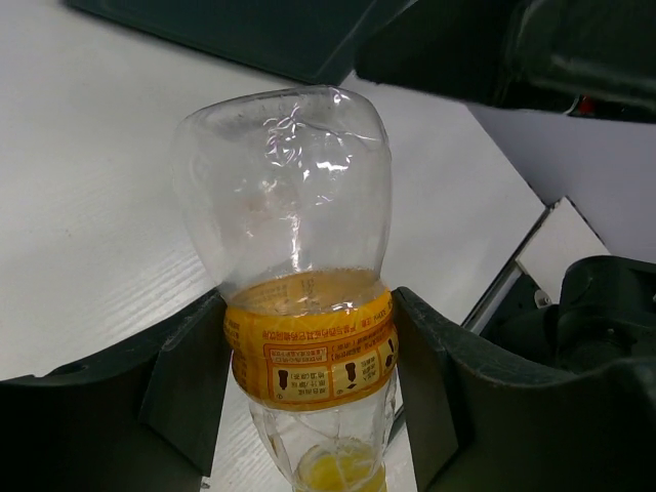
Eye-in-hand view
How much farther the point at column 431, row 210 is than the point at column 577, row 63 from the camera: 35.0 cm.
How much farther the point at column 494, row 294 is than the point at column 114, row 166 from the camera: 14.7 cm.
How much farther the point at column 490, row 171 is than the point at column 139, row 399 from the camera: 45.0 cm.
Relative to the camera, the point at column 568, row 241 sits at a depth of 53.8 cm.
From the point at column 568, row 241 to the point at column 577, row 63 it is 52.5 cm.
